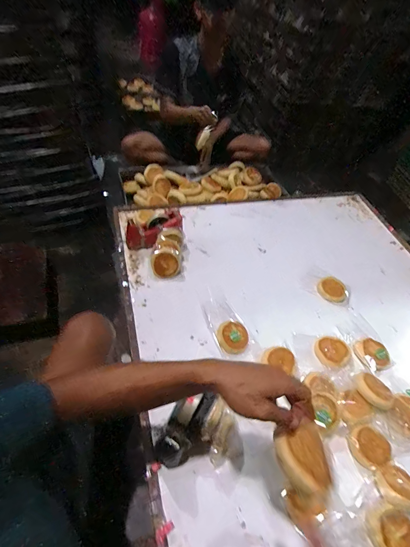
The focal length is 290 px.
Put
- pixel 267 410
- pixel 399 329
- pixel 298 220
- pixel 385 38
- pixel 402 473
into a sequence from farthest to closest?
pixel 385 38
pixel 298 220
pixel 399 329
pixel 402 473
pixel 267 410

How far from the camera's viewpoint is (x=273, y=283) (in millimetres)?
1070

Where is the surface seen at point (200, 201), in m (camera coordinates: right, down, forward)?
(-0.019, -0.330, 1.313)

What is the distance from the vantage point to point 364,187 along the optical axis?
186.0cm

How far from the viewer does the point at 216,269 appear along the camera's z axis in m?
1.06

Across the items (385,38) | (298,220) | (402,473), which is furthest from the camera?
(385,38)

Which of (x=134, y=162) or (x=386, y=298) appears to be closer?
(x=386, y=298)

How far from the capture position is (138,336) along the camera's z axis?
2.744ft

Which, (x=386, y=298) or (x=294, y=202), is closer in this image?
(x=386, y=298)

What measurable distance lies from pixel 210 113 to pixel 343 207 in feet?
2.44

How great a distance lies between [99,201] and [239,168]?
69.4 centimetres

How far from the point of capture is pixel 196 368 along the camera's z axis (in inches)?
14.88

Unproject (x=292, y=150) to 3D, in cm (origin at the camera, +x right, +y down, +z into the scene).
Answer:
(53.5, -75.5, 176.5)

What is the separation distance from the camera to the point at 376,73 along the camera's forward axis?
1.50 m

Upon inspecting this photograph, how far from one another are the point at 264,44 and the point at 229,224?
2.713 ft

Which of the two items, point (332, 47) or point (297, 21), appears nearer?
point (297, 21)

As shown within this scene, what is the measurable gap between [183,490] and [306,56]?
1.77 meters

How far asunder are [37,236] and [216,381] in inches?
47.19

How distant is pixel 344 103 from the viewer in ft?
5.25

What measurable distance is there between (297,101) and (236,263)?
1103mm

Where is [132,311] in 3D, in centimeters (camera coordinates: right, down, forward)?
(-22.0, 11.6, 86.7)

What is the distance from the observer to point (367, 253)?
1.17m

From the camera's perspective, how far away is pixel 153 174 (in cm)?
130.2
